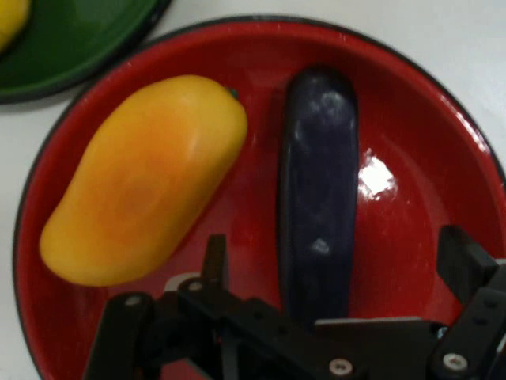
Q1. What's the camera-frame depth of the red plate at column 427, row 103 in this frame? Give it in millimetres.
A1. Approximately 224 millimetres.

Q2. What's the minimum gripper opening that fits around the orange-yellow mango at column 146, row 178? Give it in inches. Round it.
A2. I'd put it at 2 inches.

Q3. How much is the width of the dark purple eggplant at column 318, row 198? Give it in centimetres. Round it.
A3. Best guess: 4 centimetres.

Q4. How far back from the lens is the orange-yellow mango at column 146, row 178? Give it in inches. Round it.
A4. I'd say 8 inches.

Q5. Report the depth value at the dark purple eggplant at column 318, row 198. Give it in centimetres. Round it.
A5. Estimated at 22 centimetres.

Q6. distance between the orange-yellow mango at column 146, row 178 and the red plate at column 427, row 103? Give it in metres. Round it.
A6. I'd say 0.13 metres.

